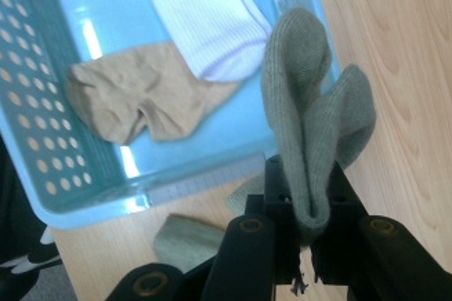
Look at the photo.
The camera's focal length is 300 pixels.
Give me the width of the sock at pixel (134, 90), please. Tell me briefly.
Around 81 millimeters, I'd say.
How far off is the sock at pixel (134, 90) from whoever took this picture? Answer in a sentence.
It's roughly 253 millimeters from the lens.
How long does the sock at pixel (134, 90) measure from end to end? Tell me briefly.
119 millimeters, roughly.
